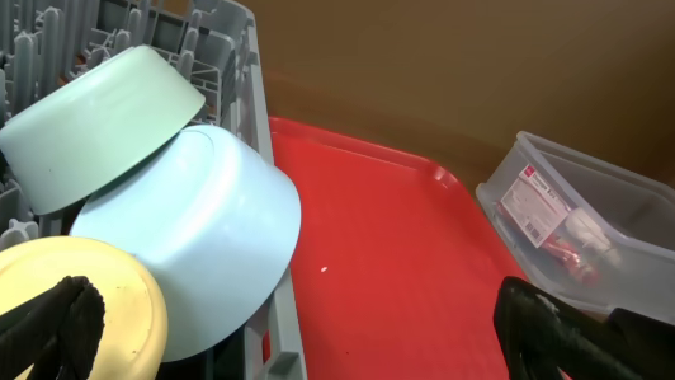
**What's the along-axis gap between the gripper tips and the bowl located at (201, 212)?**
Still 7.4 cm.

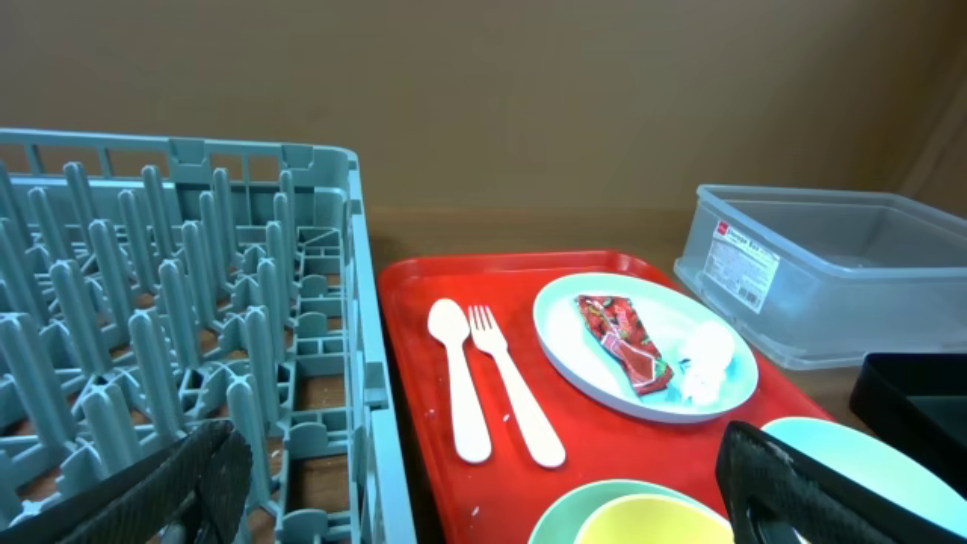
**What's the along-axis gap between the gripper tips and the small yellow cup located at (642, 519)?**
Still 5.8 cm.

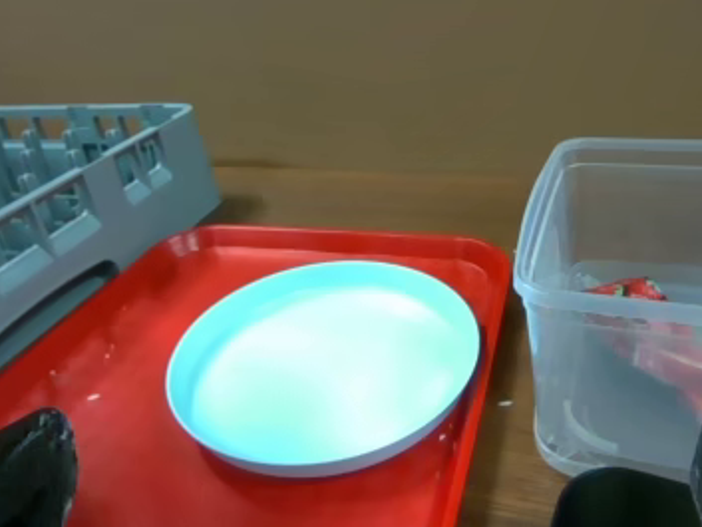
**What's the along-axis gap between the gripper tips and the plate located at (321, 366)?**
Still 24.5 cm.

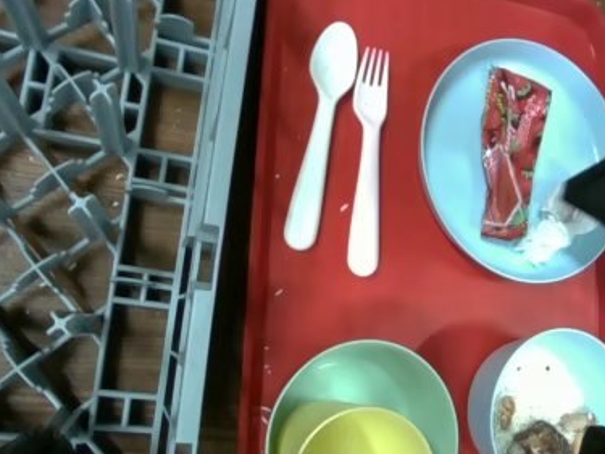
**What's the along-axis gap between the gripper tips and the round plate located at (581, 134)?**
Still 35.8 cm.

